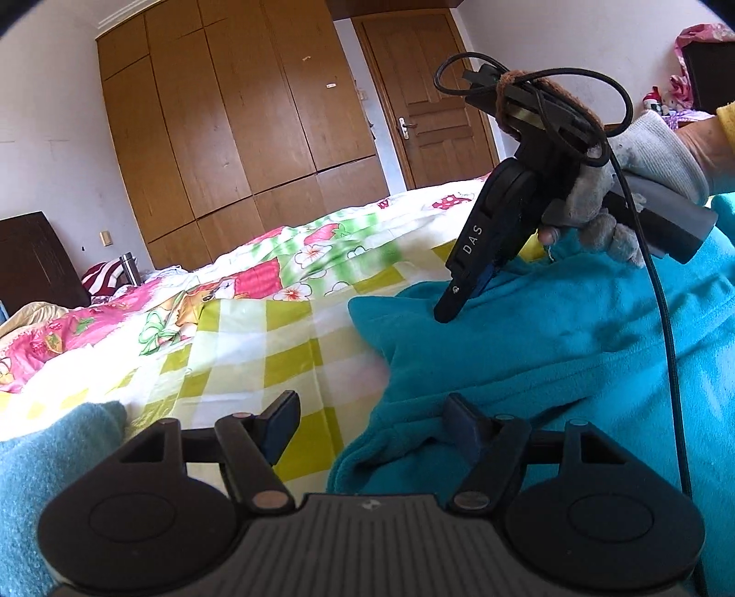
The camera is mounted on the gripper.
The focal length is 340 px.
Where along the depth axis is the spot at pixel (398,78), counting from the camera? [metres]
roughly 2.247 m
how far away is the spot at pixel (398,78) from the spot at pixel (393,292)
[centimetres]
roughly 267.8 cm
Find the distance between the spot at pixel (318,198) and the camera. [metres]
roughly 2.015 m
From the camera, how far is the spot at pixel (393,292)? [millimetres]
roughly 364 mm
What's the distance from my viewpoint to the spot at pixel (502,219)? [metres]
roughly 0.181 m
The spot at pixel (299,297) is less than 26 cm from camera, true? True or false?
false
